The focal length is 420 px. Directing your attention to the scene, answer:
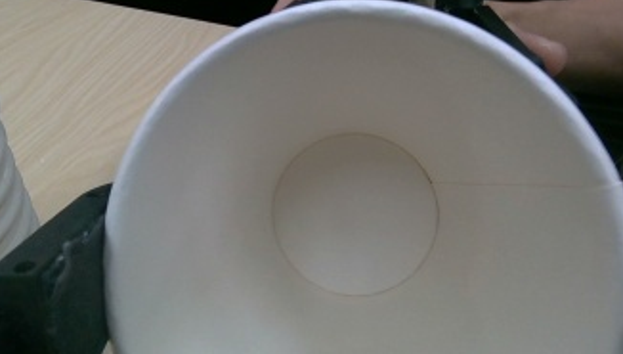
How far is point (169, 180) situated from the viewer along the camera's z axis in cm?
7.2

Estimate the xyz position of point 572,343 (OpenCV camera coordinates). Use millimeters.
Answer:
(40, 25, 66)

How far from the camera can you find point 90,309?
66mm

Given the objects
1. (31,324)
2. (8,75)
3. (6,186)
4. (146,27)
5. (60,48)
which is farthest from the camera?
(146,27)

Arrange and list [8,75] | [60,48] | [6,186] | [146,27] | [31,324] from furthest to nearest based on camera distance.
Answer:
[146,27] → [60,48] → [8,75] → [6,186] → [31,324]

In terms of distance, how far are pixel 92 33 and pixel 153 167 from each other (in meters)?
0.444

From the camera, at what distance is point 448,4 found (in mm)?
170

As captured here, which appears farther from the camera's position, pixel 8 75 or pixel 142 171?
pixel 8 75

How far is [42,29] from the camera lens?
418 millimetres

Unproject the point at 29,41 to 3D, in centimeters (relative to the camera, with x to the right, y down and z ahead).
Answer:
(-28.4, -13.7, 39.5)

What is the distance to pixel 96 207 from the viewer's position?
0.230ft

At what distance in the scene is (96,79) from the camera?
0.363 m

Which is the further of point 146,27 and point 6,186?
point 146,27

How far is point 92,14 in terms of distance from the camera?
1.534 feet

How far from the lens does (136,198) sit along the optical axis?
2.72 inches

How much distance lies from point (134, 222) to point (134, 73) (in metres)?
0.354

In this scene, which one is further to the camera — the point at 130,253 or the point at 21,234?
the point at 21,234

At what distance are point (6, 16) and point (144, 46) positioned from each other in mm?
165

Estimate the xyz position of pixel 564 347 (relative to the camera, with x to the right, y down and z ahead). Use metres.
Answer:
(0.039, 0.026, 0.067)

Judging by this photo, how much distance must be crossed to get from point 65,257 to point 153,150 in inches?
0.83

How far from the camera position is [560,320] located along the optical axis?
6.9 centimetres

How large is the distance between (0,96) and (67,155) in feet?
0.342

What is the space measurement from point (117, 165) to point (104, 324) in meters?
0.236
